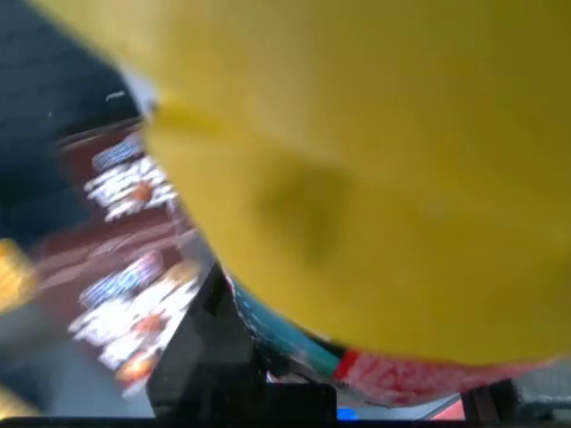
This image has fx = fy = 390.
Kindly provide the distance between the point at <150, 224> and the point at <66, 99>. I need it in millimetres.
232
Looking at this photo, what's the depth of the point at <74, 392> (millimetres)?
335
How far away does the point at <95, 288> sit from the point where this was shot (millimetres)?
248
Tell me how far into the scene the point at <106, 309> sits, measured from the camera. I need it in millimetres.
261
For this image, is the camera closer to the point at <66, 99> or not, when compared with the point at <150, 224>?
no
